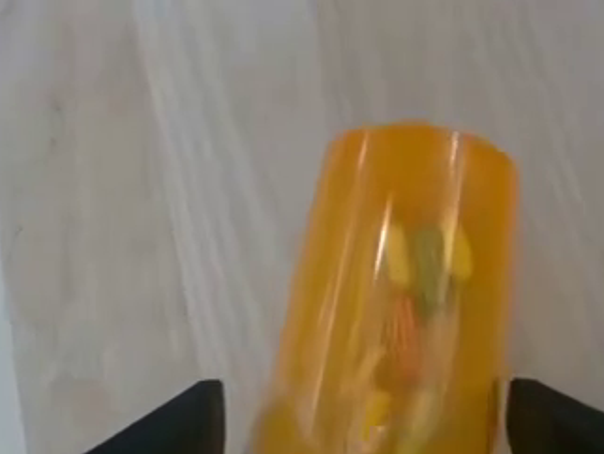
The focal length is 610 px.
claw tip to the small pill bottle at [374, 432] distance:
2 cm
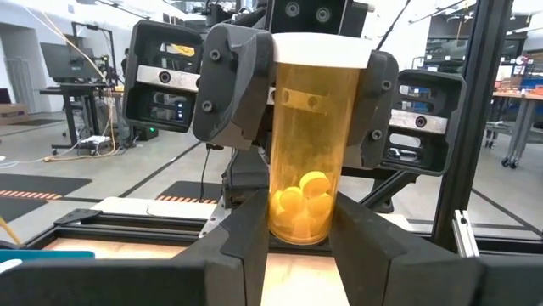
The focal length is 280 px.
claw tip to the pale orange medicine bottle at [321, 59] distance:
6 cm
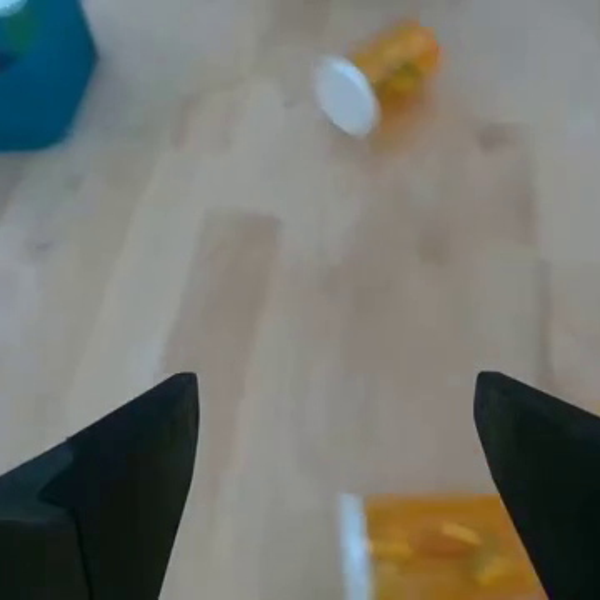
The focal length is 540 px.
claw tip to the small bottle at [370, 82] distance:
25 cm
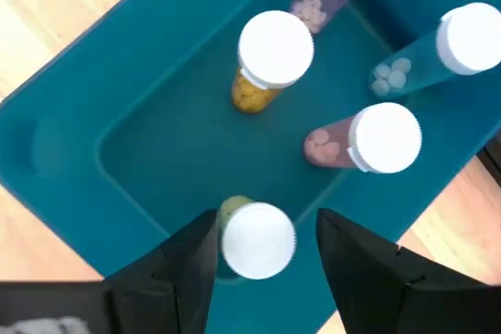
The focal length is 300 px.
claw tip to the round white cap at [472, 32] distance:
11 cm
